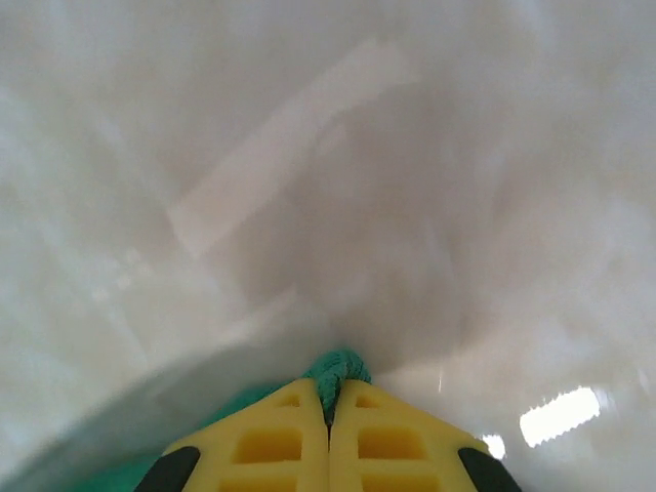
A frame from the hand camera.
> How far off is the surface at (431,16) from the surface at (300,256)?
(A) 3 inches
(B) 5 inches
(C) 2 inches
C
> How far off is the surface at (324,141) from the surface at (107,81)?
(A) 2 inches
(B) 3 inches
A
> How far off is the surface at (29,381) from the surface at (479,180)?
(A) 1 inch
(B) 3 inches
(C) 2 inches
(D) 6 inches
D
> checking depth order, the surface at (107,81) or the surface at (29,381) nearer the camera?
(A) the surface at (107,81)
(B) the surface at (29,381)
A
> Which is at less depth: the surface at (300,256) or the surface at (153,458)?
(A) the surface at (300,256)
(B) the surface at (153,458)
A
> what depth is the surface at (324,141) at
(A) 3 inches
(B) 5 inches
A
